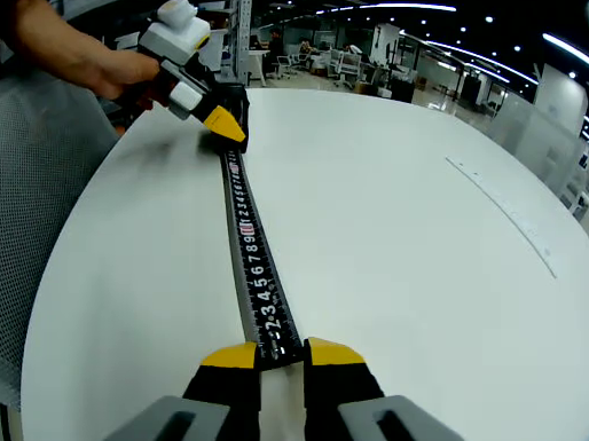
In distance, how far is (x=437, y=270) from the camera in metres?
0.183

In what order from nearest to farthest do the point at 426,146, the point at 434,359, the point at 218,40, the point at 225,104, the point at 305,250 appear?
the point at 434,359
the point at 305,250
the point at 225,104
the point at 426,146
the point at 218,40

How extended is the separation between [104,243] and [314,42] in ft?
21.486

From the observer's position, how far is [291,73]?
4.799 meters

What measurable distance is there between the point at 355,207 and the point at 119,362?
23.7 centimetres

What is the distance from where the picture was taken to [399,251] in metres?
0.196

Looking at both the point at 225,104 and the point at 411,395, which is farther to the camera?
the point at 225,104

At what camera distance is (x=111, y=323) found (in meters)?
0.118

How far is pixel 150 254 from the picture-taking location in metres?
0.166

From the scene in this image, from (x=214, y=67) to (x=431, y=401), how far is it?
1512 mm

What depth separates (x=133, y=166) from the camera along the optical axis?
262mm

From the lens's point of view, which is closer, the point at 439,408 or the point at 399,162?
the point at 439,408

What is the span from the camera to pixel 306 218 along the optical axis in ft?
0.711

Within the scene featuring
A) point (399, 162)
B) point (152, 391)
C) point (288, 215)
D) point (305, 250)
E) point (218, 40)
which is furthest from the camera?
point (218, 40)

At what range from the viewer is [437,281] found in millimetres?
175

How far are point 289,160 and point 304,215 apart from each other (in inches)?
4.08

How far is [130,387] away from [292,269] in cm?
13.9

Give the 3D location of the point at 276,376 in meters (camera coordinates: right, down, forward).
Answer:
(-0.009, 0.084, 0.112)

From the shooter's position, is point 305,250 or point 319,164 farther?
point 319,164

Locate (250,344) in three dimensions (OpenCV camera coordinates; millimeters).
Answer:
(-19, 55, 96)

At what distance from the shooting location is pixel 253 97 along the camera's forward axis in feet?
1.731

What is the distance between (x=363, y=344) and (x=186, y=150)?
0.308m

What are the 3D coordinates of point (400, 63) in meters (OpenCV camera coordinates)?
(2.518, -3.702, 4.429)
